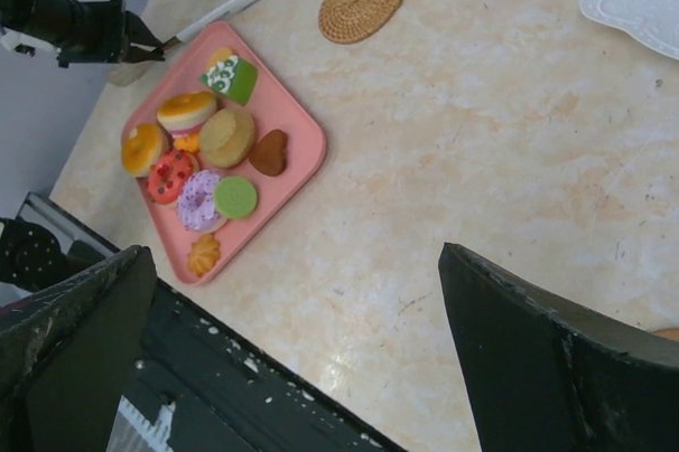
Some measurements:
- If this photo were printed as a transparency, would the purple donut appear on the right or left when viewed face-down? Answer in JSON.
- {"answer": "right"}
- To guard the brown heart cookie at <267, 154> against a sideways collision with the round yellow pastry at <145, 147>, on which side of the brown heart cookie at <267, 154> should a bumper go, left or right? Answer in JSON.
- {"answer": "left"}
